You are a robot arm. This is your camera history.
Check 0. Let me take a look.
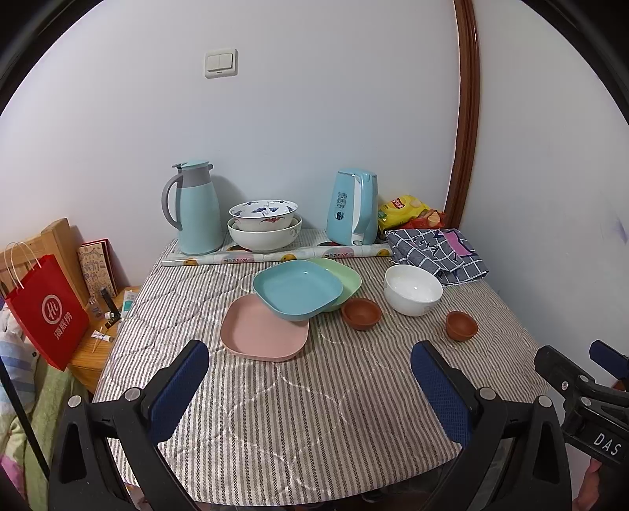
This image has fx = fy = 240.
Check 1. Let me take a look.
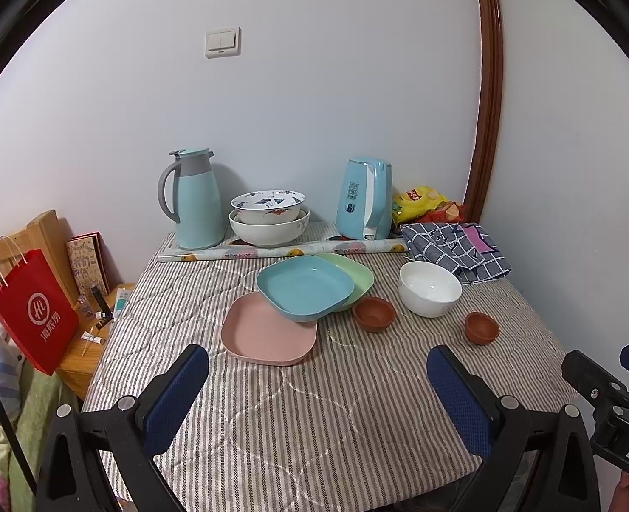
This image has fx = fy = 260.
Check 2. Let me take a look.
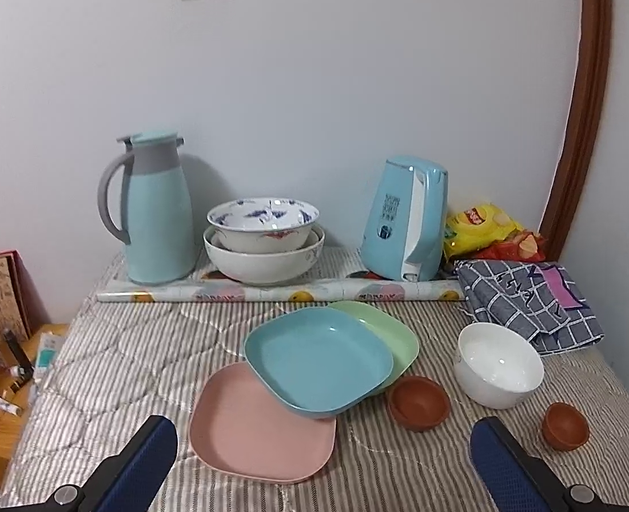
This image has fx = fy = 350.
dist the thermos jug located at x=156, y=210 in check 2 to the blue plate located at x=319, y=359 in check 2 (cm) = 33.2
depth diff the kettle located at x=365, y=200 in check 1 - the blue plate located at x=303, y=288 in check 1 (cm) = 15.4
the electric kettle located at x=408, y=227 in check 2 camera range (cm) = 54.8
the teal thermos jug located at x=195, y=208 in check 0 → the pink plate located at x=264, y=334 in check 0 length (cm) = 36.1
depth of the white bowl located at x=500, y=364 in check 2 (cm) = 40.3
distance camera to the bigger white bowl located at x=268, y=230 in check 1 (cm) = 54.9
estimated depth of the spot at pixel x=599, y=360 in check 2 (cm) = 45.5
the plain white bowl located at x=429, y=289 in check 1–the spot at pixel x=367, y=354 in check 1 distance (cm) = 19.7
